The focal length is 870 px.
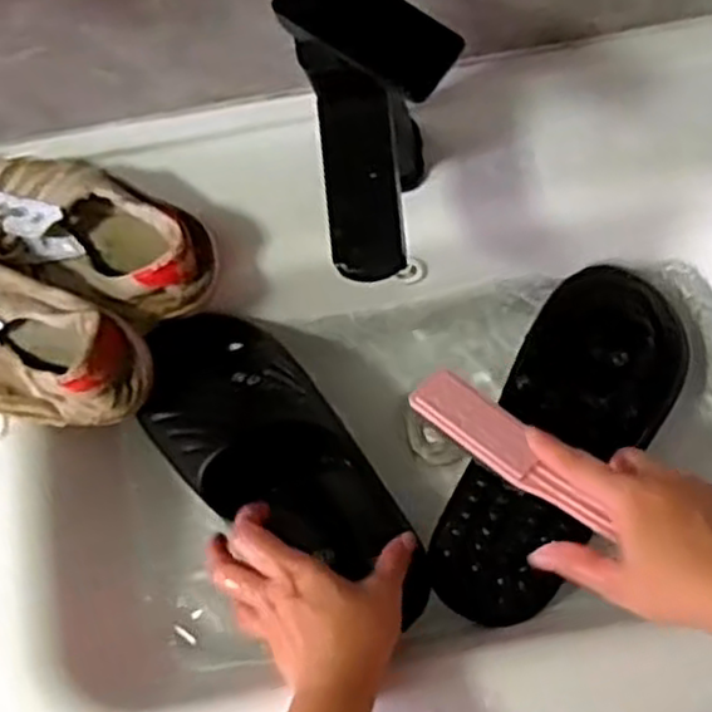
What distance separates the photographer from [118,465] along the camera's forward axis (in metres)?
0.663

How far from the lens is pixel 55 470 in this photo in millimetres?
629

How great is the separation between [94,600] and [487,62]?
45.7 centimetres

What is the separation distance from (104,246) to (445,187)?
23.7cm

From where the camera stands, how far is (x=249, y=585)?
559 mm

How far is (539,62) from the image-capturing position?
632 mm

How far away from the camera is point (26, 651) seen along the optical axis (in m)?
0.584

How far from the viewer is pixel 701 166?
61.4 centimetres

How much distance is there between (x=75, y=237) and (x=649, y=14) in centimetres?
42.3

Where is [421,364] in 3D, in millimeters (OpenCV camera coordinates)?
(56, 10, 688)

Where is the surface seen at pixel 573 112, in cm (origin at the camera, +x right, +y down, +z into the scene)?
(15.8, -16.9, 62.5)

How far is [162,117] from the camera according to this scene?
26.54 inches

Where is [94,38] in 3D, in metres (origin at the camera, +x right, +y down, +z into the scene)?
(-0.154, -0.193, 0.613)

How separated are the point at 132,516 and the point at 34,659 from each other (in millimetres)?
115

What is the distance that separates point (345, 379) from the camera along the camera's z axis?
2.272 feet

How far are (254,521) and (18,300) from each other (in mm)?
207

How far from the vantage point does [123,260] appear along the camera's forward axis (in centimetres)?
65.1
